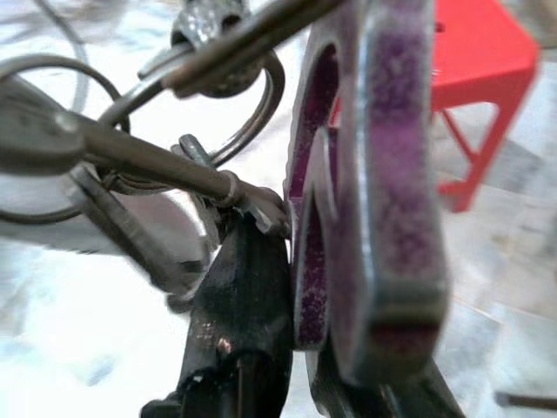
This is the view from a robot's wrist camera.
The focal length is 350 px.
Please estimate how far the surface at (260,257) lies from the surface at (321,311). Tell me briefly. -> approx 1.6 centimetres
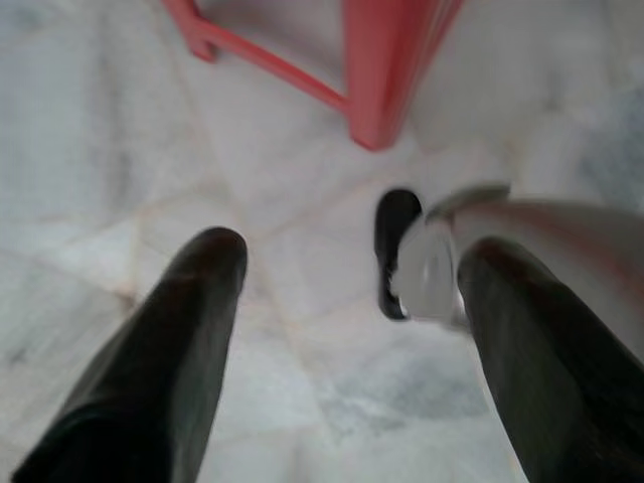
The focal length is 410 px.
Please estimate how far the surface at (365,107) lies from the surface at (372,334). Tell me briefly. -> approx 33.3 centimetres
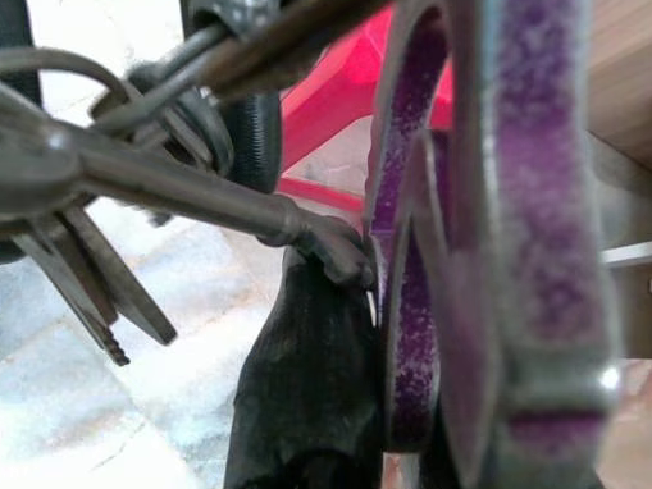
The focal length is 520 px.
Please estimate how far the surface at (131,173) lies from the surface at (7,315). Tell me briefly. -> approx 63.4 centimetres
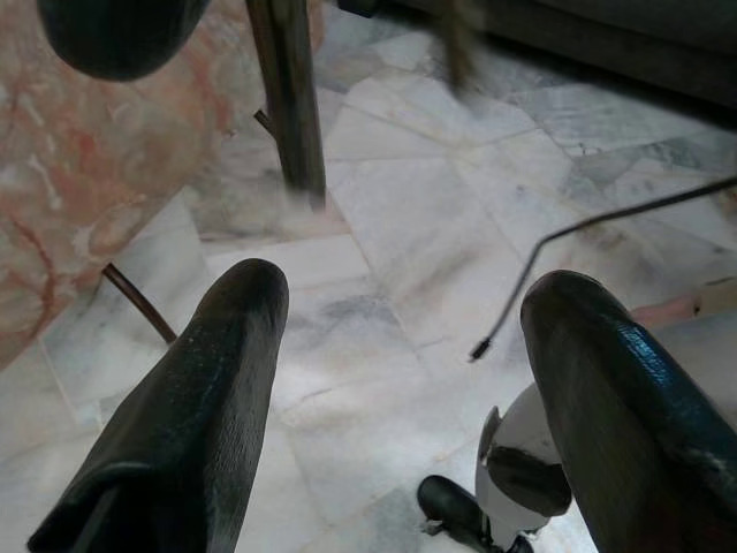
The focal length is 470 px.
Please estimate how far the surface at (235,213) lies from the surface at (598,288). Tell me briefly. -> approx 101.1 centimetres
